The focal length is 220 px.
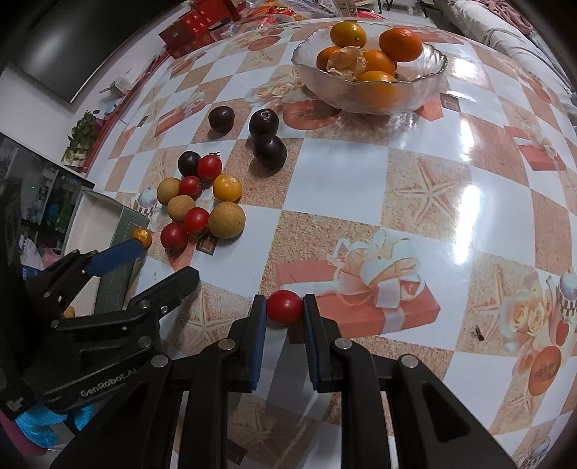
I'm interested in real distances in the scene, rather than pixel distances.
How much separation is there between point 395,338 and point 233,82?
1.027 ft

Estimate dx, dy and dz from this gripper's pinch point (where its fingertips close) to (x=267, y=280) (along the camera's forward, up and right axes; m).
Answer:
(0.014, 0.015, -0.011)

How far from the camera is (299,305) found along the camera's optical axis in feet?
0.380

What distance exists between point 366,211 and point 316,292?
0.059 metres

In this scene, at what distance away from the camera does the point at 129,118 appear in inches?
50.26

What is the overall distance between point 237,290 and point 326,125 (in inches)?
5.73

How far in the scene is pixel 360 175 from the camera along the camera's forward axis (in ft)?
0.458

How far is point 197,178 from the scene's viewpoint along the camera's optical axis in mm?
173

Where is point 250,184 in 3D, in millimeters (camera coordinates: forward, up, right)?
(167, 48, -25)

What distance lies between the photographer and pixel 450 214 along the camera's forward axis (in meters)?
0.112

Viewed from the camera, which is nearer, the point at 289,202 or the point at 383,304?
the point at 383,304

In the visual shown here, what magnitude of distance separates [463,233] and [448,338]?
6.6cm

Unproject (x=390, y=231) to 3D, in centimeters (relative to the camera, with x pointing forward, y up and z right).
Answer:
(12.5, 1.0, 6.5)

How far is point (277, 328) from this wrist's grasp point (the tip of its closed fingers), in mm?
16

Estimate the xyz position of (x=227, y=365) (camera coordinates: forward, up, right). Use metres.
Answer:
(0.069, -0.042, -0.020)

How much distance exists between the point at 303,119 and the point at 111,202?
25.1 centimetres

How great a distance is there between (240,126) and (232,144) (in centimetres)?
2.4

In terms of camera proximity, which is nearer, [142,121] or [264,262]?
[264,262]

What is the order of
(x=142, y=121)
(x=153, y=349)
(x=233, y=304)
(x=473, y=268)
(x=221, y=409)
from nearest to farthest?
(x=221, y=409) → (x=153, y=349) → (x=473, y=268) → (x=233, y=304) → (x=142, y=121)

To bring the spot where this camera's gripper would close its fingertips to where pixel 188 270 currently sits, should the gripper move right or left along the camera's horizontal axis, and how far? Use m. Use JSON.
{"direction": "left", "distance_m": 0.064}

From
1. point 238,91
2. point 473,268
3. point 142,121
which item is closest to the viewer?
point 473,268

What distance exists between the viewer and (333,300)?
0.413ft

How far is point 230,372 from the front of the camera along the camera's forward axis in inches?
2.60

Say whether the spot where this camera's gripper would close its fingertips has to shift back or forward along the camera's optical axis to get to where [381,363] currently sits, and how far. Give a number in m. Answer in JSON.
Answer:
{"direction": "back", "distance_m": 0.061}

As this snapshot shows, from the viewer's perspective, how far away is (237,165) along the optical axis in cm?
17.7

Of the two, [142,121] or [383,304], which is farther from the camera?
[142,121]

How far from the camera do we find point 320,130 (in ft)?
0.522
